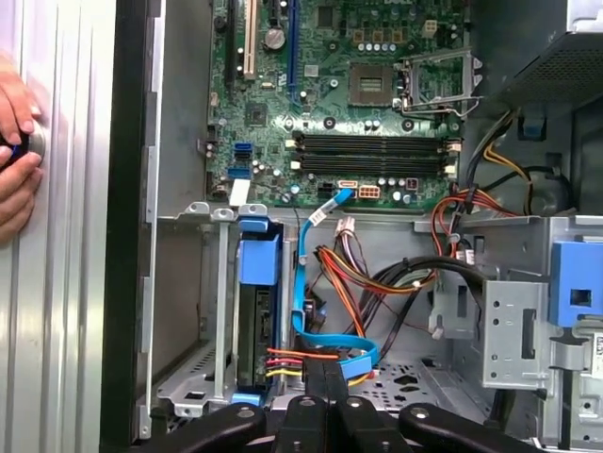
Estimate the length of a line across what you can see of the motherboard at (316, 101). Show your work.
True size ≈ 23.6 cm
Edge pixels: (210, 99), (456, 105)
Size in the image = sqrt((456 - 210)^2 + (105 - 99)^2) = 246 px
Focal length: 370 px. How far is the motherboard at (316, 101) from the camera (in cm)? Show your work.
Depth = focal length * true size / size in the image = 370 * 23.6 / 246 = 35.5 cm
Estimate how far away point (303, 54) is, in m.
0.36
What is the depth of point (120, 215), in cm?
21.3
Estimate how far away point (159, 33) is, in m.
0.22
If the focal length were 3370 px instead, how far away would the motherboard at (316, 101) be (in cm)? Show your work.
Depth = focal length * true size / size in the image = 3370 * 23.6 / 246 = 323.3 cm
